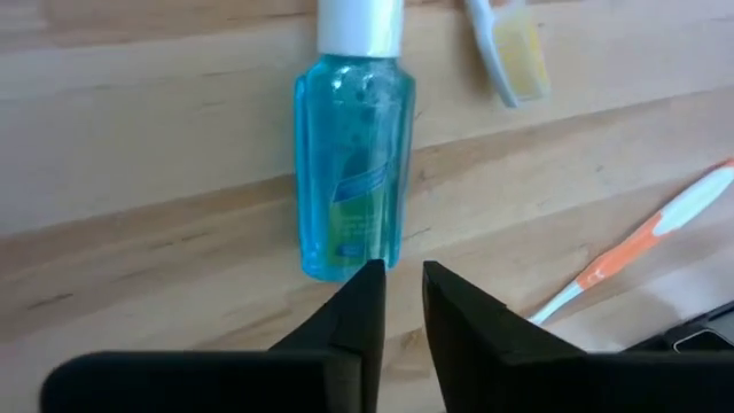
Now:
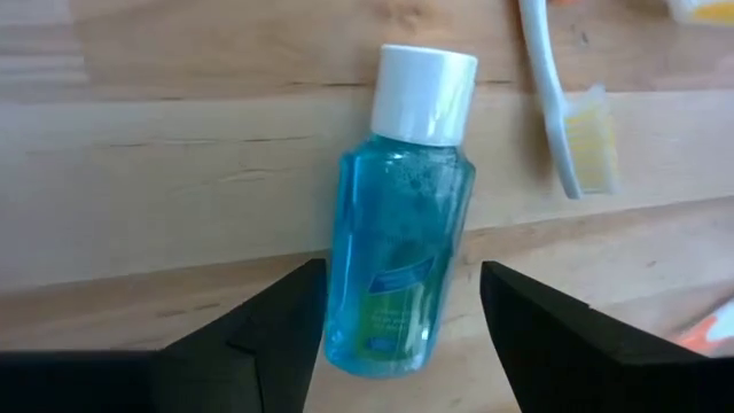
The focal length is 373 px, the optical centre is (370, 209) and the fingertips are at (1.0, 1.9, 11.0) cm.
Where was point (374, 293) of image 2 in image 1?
[337, 201]
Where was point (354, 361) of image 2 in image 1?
[329, 270]
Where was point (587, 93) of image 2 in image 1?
[511, 5]
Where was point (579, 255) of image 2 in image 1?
[531, 164]
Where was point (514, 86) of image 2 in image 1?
[445, 5]
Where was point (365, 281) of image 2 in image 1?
[328, 193]
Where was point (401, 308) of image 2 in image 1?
[364, 212]
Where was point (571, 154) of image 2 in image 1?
[502, 63]
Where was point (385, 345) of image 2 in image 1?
[355, 250]
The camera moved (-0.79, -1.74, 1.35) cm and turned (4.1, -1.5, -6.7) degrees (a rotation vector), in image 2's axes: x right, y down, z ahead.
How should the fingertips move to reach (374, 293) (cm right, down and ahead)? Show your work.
Match in image 1: (337, 201)
Lens distortion: small
With the camera's turn undone = (337, 201) rotated by (-4.1, 1.5, 6.7) degrees = (346, 224)
Parallax in y = 224 - 293 = -69 px
Pixels from centre = 224 - 209 = 15 px
Depth = (focal length * move down - pixels from centre * move ahead) / parallax = (373 * (-1.74) - 15 * 1.35) / (-69) = (-649.02 - 20.25) / (-69) = -669.27 / (-69) = 9.7 cm
Right of the camera = (x - centre x) * depth / focal length = (374 - 370) * 9.7 / 373 = 0.1 cm
Down from the camera = (y - centre y) * depth / focal length = (293 - 209) * 9.7 / 373 = 2.2 cm
From the fingertips = (right, down, depth) - fingertips = (0.1, 2.2, 9.7) - (1.0, 1.9, 11.0) = (-0.9, 0.3, -1.3) cm
Between the fingers? yes
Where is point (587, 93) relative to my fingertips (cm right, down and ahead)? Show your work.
Match in image 1: (511, 5)
Lens distortion: small
With the camera's turn undone = (511, 5) rotated by (-4.1, 1.5, 6.7) degrees = (538, 54)
Parallax in x = 538 - 587 = -49 px
Pixels from centre = 538 - 370 = 168 px
Depth = (focal length * move right - pixels from centre * move ahead) / parallax = (373 * (-0.79) - 168 * 1.35) / (-49) = (-294.67 - 226.8) / (-49) = -521.47 / (-49) = 10.6 cm
Right of the camera = (x - centre x) * depth / focal length = (587 - 370) * 10.6 / 373 = 6.2 cm
Down from the camera = (y - centre y) * depth / focal length = (93 - 209) * 10.6 / 373 = -3.3 cm
From the fingertips = (right, down, depth) - fingertips = (6.2, -3.3, 10.6) - (1.0, 1.9, 11.0) = (5.2, -5.2, -0.4) cm
Between the fingers? no
